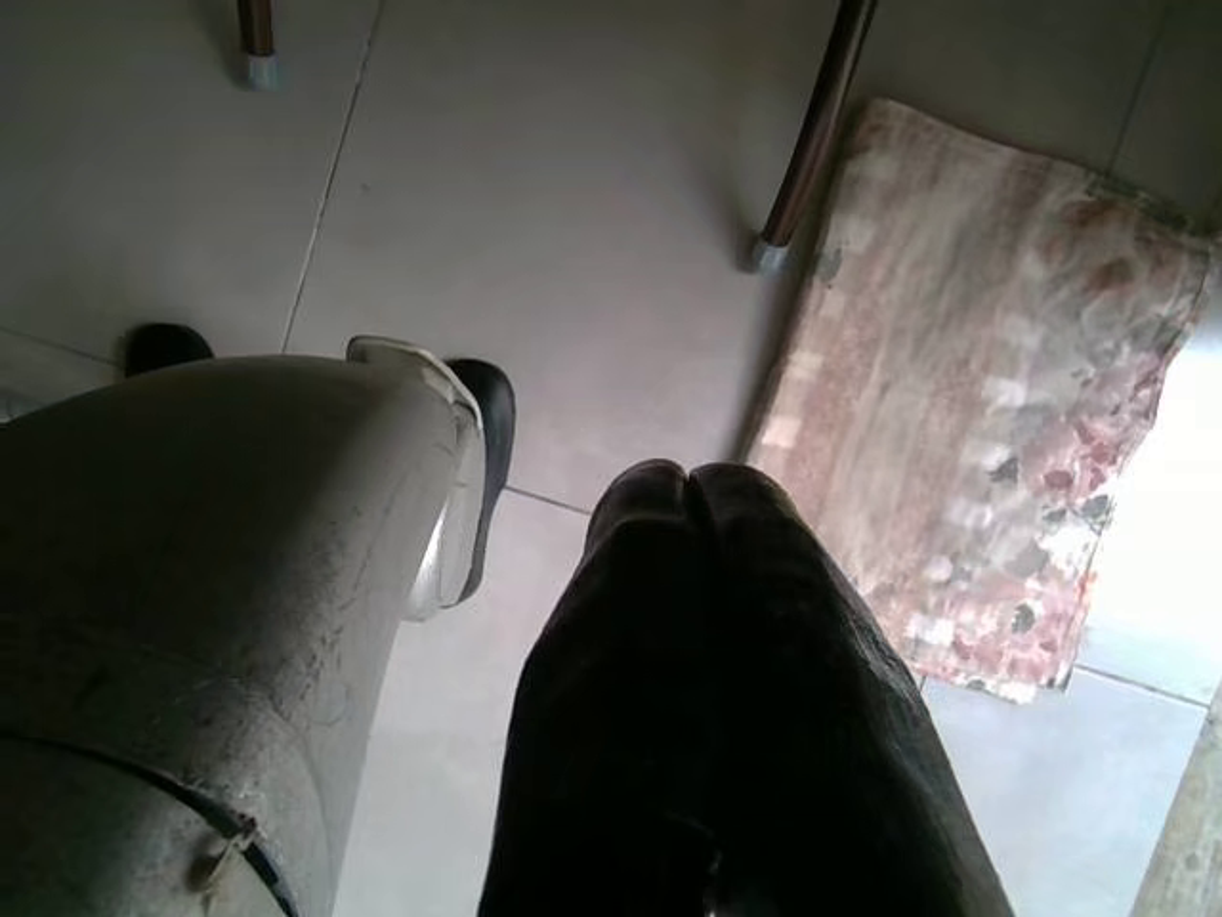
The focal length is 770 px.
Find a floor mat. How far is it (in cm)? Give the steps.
Pixel: (993, 402)
Endpoints: (784, 347), (1128, 465)
Span in pixels = √((1128 − 784)² + (465 − 347)²) = 364 px
Actual span ≈ 31.1 cm
Distance from the camera = focal length × actual span ÷ span in pixels = 770 × 31.1 ÷ 364 = 65.8 cm
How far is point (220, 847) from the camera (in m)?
0.084
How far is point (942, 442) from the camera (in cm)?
64.1
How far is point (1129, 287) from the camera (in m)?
0.623
